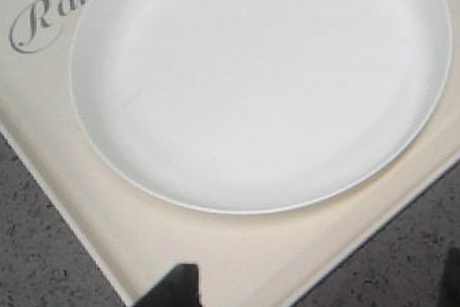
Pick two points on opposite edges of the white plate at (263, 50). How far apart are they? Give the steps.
Real size ≈ 18.4 cm
Opposite edges: (72, 56), (449, 56)
Size in pixels = 449 - 72 = 377 px
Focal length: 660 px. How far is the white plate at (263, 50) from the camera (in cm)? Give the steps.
Distance = focal length * real size / size in pixels = 660 * 18.4 / 377 = 32.2 cm
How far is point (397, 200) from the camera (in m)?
0.29
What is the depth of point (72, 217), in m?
0.30
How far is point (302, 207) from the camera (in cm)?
29.9
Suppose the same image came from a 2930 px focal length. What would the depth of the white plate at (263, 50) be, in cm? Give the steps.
Distance = focal length * real size / size in pixels = 2930 * 18.4 / 377 = 143.0 cm
